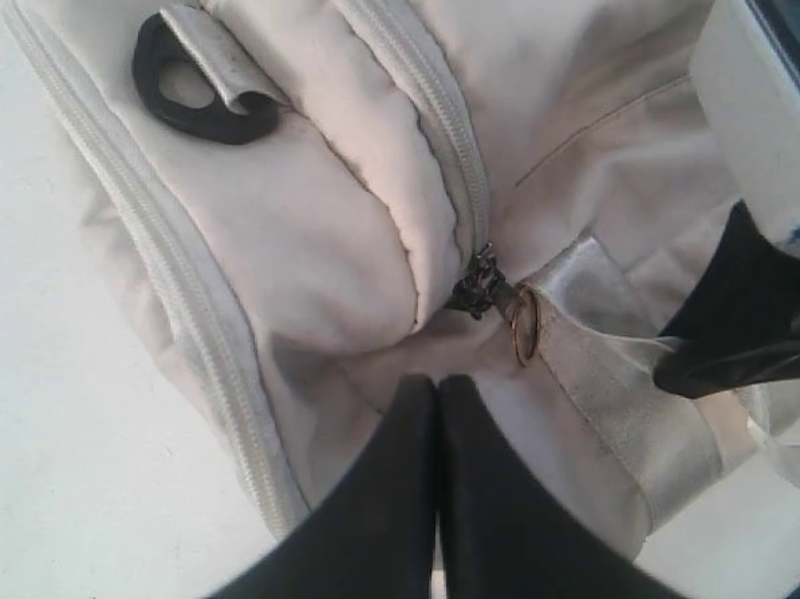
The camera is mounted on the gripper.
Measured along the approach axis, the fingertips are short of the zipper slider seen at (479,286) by 10.9 centimeters.
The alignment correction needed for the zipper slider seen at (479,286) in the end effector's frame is 1.7 centimeters right and 2.1 centimeters down.
